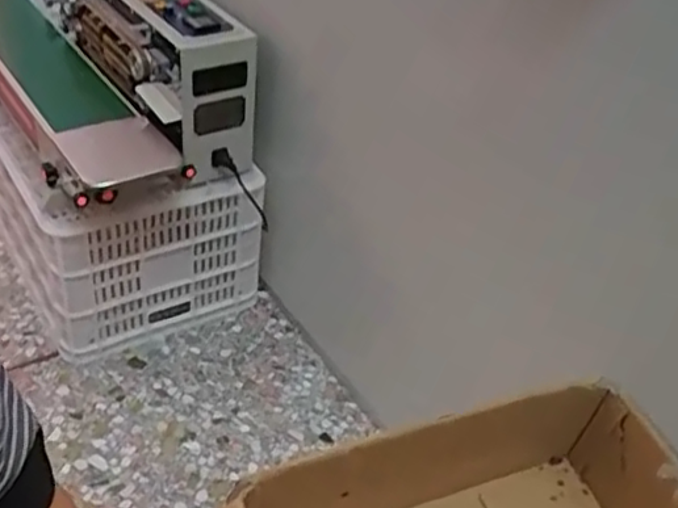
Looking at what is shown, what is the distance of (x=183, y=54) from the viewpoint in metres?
1.243

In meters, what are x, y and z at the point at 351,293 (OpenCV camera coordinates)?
(0.022, 0.072, 1.374)

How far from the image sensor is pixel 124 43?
1.265 meters

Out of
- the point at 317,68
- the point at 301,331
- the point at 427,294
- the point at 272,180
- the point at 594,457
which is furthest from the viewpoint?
the point at 301,331

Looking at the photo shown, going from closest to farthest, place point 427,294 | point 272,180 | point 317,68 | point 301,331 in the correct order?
1. point 317,68
2. point 427,294
3. point 272,180
4. point 301,331

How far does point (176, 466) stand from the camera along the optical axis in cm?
125.8

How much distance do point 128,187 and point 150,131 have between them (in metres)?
0.136

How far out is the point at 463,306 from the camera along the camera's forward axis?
1209mm

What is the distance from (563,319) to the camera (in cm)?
108.5

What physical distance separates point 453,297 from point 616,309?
9.99 inches

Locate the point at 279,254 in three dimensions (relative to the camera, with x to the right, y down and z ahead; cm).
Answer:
(-11.7, 0.0, 147.3)

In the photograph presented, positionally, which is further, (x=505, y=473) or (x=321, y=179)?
(x=321, y=179)

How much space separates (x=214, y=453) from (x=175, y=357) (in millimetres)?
237

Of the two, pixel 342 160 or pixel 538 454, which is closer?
pixel 538 454

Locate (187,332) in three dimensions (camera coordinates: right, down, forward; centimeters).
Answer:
(-30.1, 15.6, 148.3)

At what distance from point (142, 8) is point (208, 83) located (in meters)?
0.186

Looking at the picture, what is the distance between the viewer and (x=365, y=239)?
122.2 centimetres

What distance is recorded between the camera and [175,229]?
1352 mm

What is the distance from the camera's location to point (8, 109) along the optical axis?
4.607 ft

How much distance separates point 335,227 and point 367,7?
45.2 cm

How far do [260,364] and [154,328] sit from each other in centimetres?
22.5

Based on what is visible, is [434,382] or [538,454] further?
[434,382]

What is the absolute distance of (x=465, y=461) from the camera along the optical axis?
83.8 centimetres
